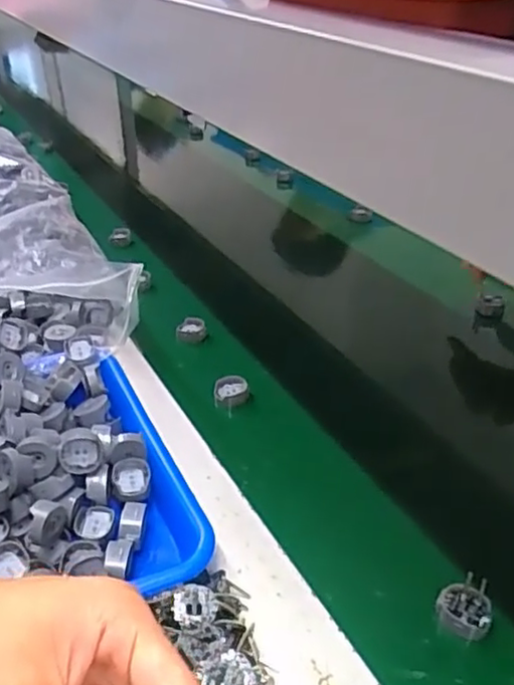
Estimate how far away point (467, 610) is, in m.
0.371
